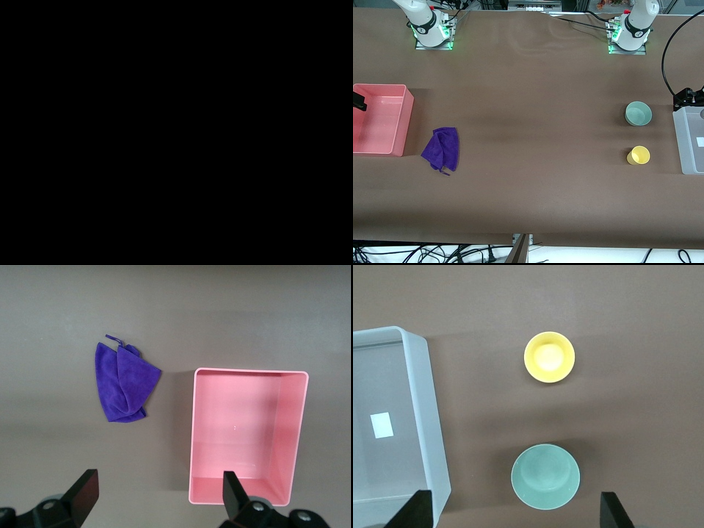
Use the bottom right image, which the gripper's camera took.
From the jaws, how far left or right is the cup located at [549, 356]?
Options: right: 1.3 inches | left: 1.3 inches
right: 1.3 inches
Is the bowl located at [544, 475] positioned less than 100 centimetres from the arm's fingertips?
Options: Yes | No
Yes
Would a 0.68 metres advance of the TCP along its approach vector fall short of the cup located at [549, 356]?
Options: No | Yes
No
